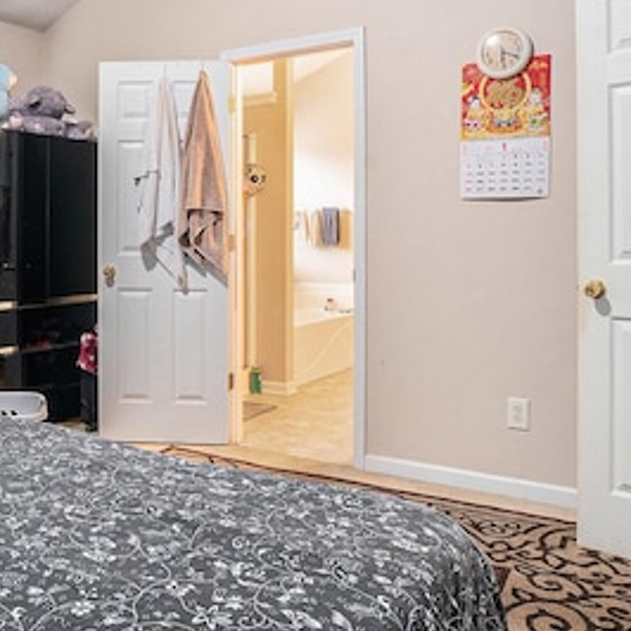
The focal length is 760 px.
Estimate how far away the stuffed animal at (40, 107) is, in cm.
411.3
